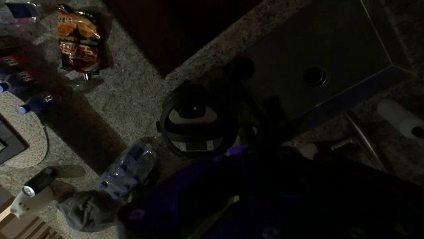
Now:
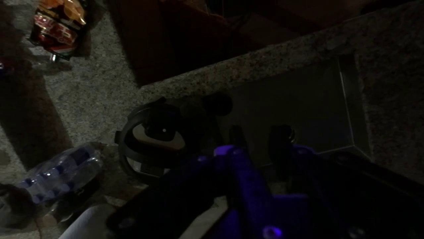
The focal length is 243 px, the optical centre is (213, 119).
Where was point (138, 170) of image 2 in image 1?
[185, 149]
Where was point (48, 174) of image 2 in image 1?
[116, 174]
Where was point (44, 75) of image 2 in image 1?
[85, 94]
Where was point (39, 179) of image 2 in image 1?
[111, 179]
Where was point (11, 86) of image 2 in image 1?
[63, 111]
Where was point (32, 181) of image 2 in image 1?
[107, 183]
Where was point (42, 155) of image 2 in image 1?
[107, 160]
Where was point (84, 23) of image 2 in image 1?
[99, 37]
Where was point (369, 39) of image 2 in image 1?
out of view
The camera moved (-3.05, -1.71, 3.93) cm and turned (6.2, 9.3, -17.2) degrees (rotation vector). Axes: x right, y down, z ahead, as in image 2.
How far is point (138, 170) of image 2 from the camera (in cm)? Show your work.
Match in image 1: (185, 149)
Lens distortion: small
Without the rotation = (185, 149) rotated by (-6.2, -9.3, 17.2) degrees = (131, 161)
Parallax in y = 161 - 170 = -9 px, too small to triangulate
Depth by eye ≈ 65.6 cm
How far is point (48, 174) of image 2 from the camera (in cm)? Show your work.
Match in image 1: (116, 174)
Lens distortion: small
Without the rotation = (116, 174) rotated by (-6.2, -9.3, 17.2) degrees = (46, 167)
Parallax in y = 167 - 174 = -7 px, too small to triangulate
Depth by eye ≈ 77.8 cm
